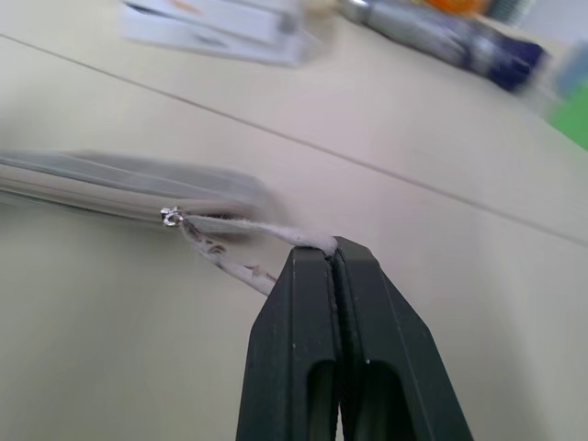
- Quick one: depth of the point at (324, 296)?
- 0.067 meters.
- The point at (155, 25) — depth?
- 0.355 meters.
- Depth estimate for the point at (195, 18), please.
- 0.347 meters.
